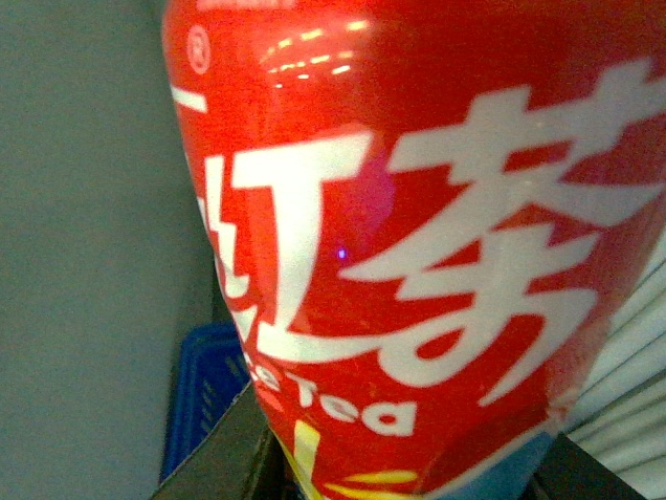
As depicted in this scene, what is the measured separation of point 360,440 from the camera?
61mm

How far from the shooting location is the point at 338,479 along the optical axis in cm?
6.3

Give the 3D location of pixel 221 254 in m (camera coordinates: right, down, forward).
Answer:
(-0.018, 0.001, 0.068)

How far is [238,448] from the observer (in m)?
0.065

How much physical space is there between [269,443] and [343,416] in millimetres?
16

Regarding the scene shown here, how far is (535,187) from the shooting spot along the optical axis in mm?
48

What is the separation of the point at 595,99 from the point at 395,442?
51 millimetres

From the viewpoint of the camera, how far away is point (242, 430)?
6.9cm

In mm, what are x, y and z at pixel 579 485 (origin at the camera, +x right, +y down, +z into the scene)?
(37, 35, 61)

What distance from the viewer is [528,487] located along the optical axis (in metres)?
0.065

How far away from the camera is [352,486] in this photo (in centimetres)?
6.3

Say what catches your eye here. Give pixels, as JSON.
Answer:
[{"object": "drink", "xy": [417, 231]}]

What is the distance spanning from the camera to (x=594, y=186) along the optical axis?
49 millimetres
